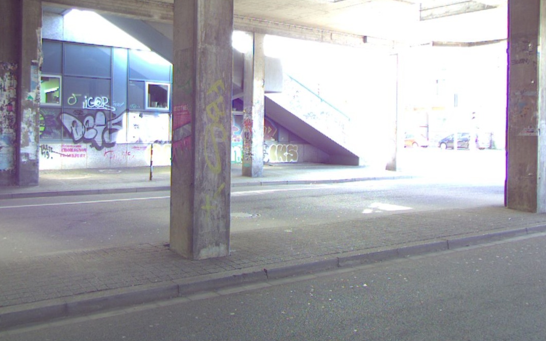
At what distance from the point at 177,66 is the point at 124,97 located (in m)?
12.4

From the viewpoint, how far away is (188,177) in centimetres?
518

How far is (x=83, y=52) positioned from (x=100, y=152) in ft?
10.8

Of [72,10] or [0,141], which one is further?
[72,10]

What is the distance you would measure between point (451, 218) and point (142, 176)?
8.46m

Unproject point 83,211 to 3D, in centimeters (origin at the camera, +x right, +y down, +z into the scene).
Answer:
(-324, 70, 831)

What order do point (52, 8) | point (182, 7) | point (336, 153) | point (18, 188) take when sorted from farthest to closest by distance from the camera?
point (336, 153), point (52, 8), point (18, 188), point (182, 7)

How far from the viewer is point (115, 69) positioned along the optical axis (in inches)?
651

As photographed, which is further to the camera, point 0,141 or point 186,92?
point 0,141

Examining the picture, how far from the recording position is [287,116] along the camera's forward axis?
67.0 ft

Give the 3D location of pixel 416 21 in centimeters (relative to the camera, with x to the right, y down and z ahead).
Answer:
(456, -466, 1688)

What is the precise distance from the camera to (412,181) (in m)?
15.5

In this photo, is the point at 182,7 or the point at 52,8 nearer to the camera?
the point at 182,7

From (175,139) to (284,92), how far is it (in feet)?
46.3

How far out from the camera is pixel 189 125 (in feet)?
16.9

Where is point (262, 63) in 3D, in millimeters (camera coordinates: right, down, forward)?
(-376, -3450, 16766)

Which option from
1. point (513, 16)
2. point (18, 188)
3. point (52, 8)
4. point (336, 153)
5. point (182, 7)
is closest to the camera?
point (182, 7)

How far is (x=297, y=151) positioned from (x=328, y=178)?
571cm

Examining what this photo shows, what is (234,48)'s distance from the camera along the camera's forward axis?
16025 mm

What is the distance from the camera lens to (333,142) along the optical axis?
21.7 m

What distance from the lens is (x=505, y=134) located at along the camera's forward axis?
10055 millimetres

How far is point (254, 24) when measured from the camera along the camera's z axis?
1573cm

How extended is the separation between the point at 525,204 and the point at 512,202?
21 centimetres
